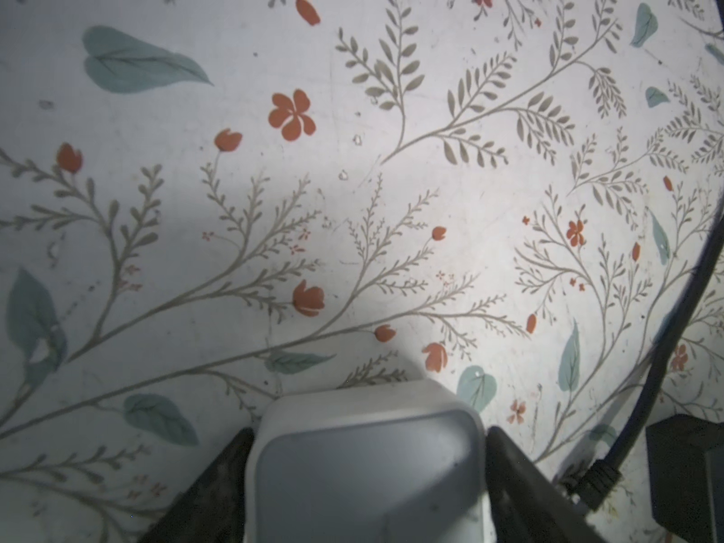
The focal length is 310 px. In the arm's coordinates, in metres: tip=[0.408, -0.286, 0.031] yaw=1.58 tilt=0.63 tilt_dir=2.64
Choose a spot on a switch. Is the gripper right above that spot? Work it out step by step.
Switch: pixel (367, 480)
Spot straight below the gripper: (366, 447)
Gap right in the image ≈ -0.004 m
Gap up in the image ≈ -0.001 m
Image right, in the arm's axes = (cos(yaw), sin(yaw)) = (cos(1.58), sin(1.58)) = (-0.009, 1.000)
Image up, in the arm's axes = (-sin(yaw), cos(yaw)) = (-1.000, -0.009)
Move = gap right * image right + gap up * image up = -0.004 * (-0.009, 1.000) + (-0.001) * (-1.000, -0.009) = (0.001, -0.004) m
Target = tip + move = (0.408, -0.286) + (0.001, -0.004) = (0.409, -0.290) m
Length of the move = sqrt(0.001^2 + (-0.004)^2) = 0.004 m
Lined up (within 0.02 m)? 0.004 < 0.02, so yes
